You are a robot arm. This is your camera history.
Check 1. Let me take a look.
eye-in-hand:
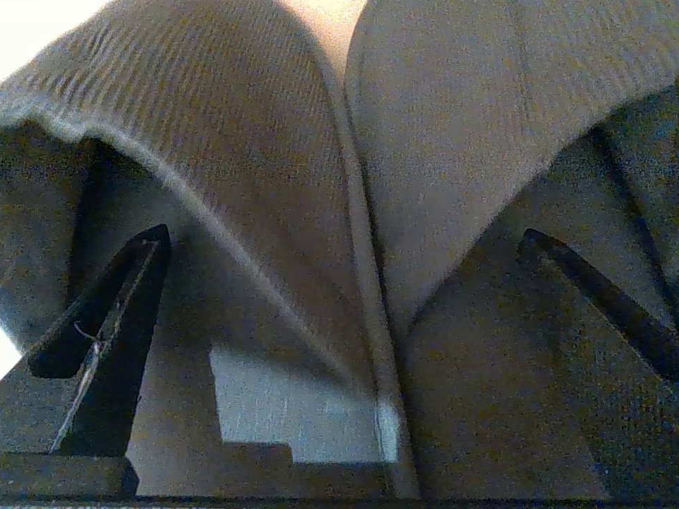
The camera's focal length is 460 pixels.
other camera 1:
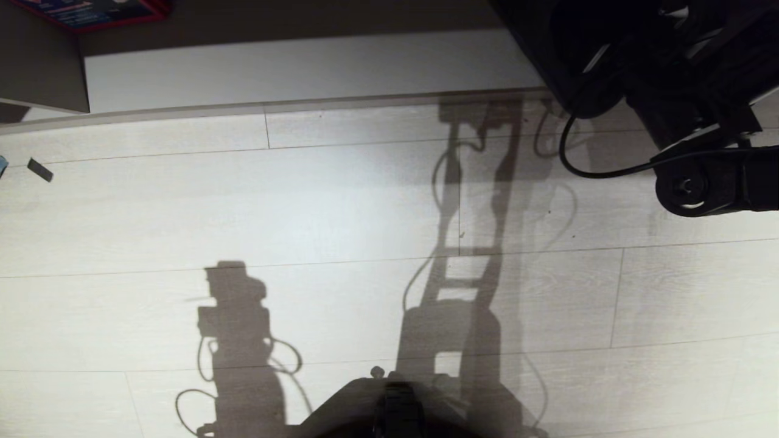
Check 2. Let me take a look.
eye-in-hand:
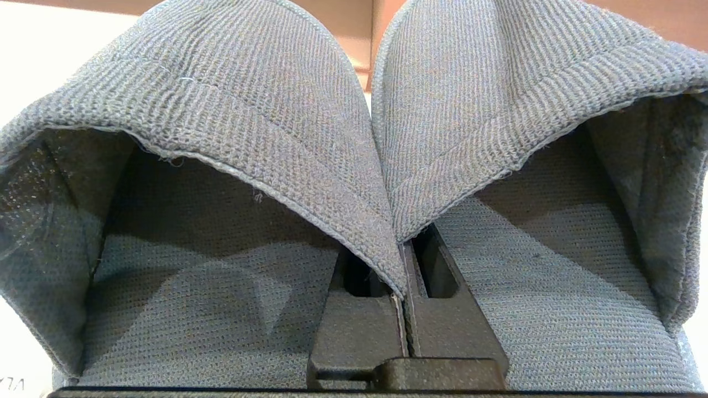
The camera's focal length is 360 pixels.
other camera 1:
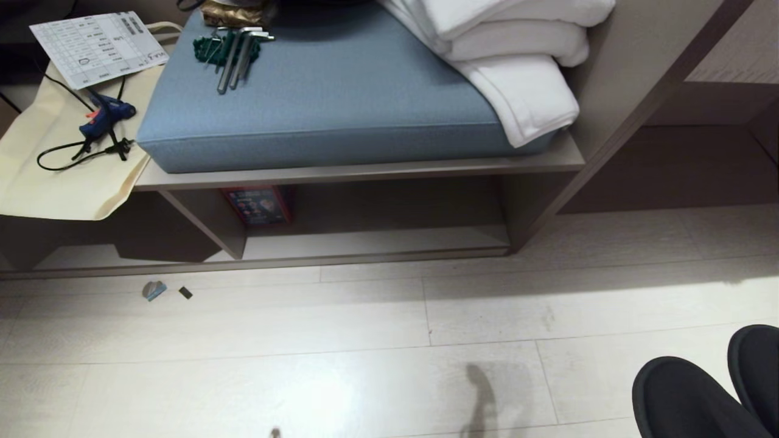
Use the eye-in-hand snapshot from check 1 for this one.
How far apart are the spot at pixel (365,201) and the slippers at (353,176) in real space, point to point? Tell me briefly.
roughly 0.7 cm

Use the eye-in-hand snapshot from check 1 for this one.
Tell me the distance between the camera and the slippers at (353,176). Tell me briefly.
10.4 cm.

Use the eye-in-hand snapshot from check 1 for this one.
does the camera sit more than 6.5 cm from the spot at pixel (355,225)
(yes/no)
yes

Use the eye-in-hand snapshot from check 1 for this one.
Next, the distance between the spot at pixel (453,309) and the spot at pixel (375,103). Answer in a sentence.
My estimate is 5.0 cm.

